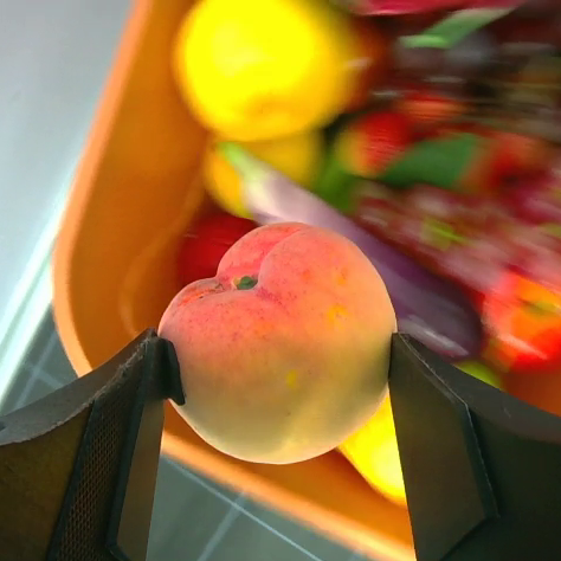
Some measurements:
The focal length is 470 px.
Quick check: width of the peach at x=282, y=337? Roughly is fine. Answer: 7 cm or so.
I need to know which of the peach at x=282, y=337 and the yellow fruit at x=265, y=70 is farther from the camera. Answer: The yellow fruit is the farther one.
